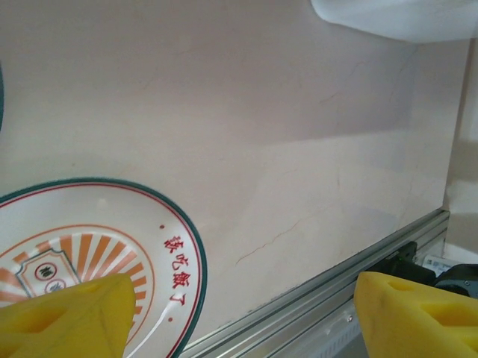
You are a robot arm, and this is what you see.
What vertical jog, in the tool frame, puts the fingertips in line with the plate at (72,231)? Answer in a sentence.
Go 37 mm down.
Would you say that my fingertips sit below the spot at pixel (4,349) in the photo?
No.
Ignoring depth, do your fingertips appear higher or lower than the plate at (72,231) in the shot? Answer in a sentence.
In the shot, the fingertips appear lower than the plate at (72,231).
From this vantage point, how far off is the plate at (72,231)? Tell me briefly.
183 mm.
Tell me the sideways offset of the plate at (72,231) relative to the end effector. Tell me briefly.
Best guess: 107 mm to the left.
